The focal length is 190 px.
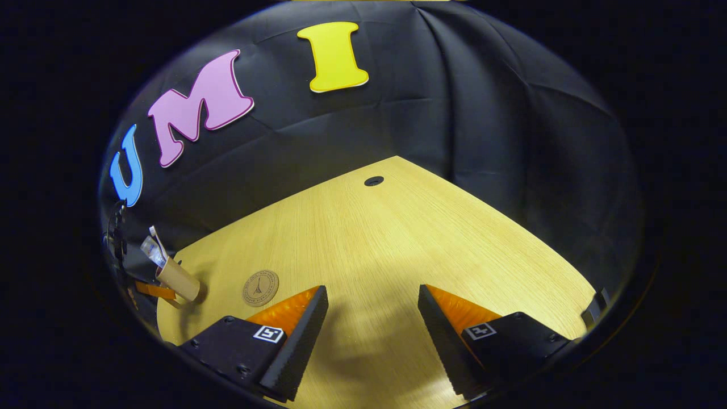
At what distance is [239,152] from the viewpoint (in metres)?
0.397

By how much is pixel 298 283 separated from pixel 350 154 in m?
0.433

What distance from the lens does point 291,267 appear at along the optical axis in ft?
0.923

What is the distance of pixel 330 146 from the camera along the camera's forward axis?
0.493m

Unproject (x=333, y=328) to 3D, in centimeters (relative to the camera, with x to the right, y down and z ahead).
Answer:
(-3.6, 15.8, 17.0)

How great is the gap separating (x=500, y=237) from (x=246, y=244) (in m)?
0.529

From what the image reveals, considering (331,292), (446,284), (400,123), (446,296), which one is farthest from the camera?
(400,123)

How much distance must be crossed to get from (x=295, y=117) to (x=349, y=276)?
1.457 feet

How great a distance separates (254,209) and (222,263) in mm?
252

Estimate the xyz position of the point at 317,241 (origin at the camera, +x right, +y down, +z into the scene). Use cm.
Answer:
(-8.7, 6.7, 32.5)

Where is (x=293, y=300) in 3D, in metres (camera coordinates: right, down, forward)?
(-0.054, 0.078, 0.115)

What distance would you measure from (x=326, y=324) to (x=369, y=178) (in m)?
0.407

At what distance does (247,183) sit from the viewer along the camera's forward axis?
46.9cm

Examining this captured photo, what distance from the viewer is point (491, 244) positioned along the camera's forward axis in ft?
0.664

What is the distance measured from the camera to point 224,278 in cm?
29.1

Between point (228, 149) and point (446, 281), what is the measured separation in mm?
583

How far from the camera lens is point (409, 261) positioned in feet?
0.757

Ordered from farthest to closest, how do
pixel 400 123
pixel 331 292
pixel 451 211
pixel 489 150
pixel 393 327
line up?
pixel 400 123 > pixel 489 150 > pixel 451 211 > pixel 331 292 > pixel 393 327

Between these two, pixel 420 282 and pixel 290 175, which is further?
pixel 290 175

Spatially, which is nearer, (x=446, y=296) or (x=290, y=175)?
(x=446, y=296)

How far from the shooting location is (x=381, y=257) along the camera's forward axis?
9.88 inches

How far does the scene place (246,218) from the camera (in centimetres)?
52.6

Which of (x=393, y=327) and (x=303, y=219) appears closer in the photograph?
(x=393, y=327)
